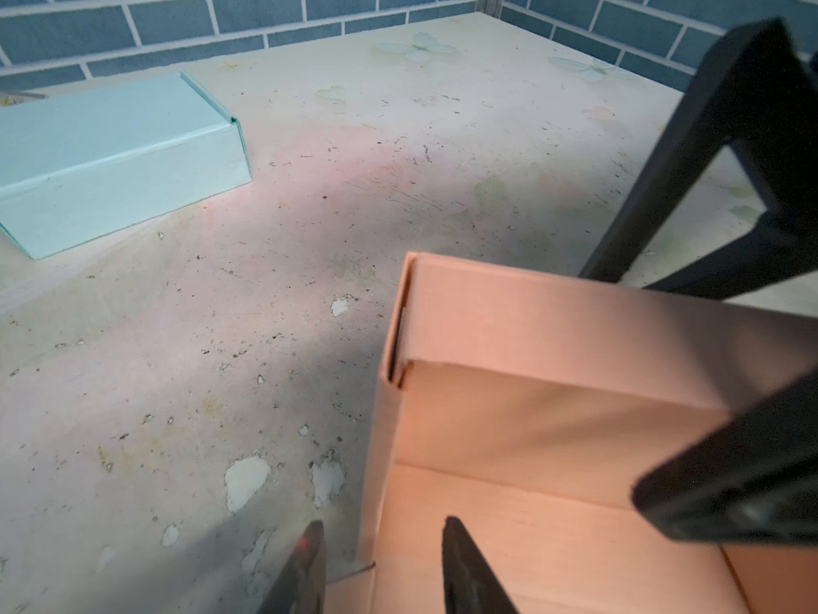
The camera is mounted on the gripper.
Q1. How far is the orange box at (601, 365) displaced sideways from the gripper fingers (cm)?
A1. right by 4.5

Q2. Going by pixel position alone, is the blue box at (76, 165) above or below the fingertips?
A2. above

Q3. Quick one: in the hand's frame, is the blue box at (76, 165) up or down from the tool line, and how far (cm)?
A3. up by 8.1

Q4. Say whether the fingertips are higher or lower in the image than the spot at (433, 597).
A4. higher

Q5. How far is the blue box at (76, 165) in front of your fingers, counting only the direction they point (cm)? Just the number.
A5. 16.9

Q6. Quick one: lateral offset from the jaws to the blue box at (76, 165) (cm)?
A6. left by 18.0

